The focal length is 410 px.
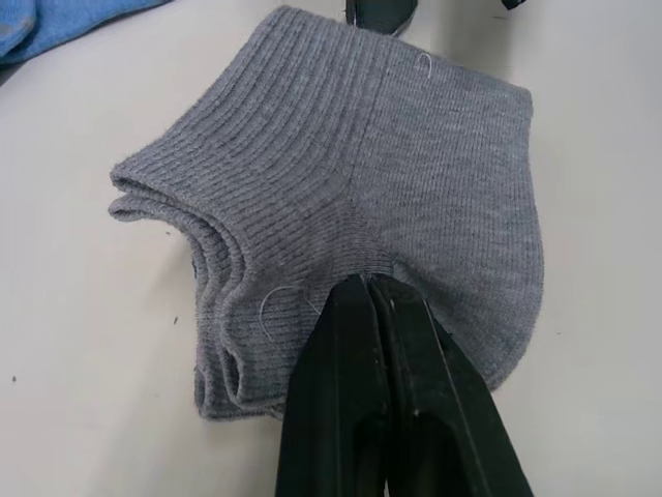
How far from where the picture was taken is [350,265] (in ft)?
0.312

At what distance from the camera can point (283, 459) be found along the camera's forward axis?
0.053 meters

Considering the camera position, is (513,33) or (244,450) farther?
(513,33)

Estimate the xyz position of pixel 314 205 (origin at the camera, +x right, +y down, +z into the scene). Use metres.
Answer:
(-0.004, -0.010, 0.093)

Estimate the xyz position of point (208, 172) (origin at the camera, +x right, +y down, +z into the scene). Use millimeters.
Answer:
(-25, -16, 84)

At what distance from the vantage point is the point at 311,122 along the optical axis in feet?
0.344

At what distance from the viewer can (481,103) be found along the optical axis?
125 millimetres

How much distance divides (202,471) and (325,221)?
71mm

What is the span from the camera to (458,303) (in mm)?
94

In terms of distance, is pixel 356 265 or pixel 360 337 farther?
pixel 356 265

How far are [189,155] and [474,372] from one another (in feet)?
0.227

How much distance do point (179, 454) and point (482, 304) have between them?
0.086 meters

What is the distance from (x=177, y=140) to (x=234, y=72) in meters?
0.027

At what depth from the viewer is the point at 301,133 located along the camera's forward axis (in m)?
0.102

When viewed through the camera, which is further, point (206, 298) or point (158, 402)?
point (158, 402)

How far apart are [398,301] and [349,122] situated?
0.057 meters

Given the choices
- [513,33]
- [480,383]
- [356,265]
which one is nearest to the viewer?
[480,383]

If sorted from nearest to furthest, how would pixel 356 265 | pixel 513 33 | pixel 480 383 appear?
pixel 480 383 < pixel 356 265 < pixel 513 33

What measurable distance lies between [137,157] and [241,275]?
0.034 meters

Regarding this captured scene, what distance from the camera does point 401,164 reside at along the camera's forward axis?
0.362 ft

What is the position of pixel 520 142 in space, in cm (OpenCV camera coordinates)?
(5.6, -3.1, 11.9)

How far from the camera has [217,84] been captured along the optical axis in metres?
0.101

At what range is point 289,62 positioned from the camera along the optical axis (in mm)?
109
